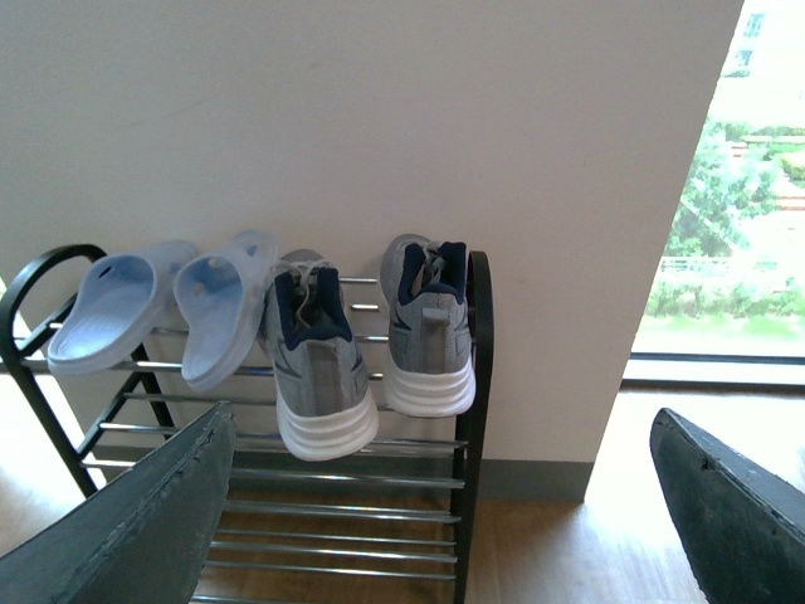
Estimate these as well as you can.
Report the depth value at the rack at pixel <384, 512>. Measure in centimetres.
76.7 cm.
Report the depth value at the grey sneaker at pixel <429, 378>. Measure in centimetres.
42.6 cm.
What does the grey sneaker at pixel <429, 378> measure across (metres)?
0.070 m or so.
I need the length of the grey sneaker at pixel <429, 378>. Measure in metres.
0.163 m.
